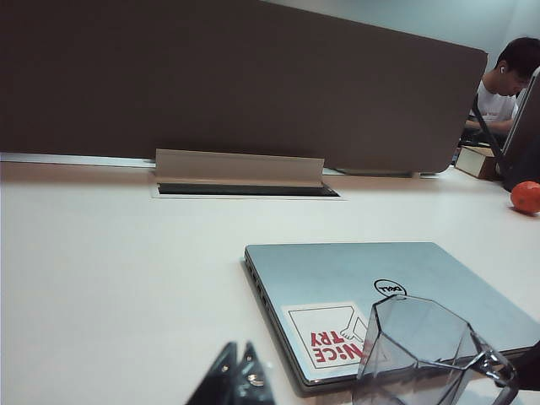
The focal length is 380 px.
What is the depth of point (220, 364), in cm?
35.1
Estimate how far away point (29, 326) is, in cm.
35.6
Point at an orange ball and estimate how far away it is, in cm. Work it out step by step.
Location: (526, 196)
Edge pixels: (525, 181), (525, 213)
Apparent span = 213 − 181 = 32 px
True span ≈ 7.7 cm
Distance from the camera = focal length × true span ÷ apparent span = 380 × 7.7 ÷ 32 = 91.4 cm
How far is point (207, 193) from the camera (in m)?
0.72
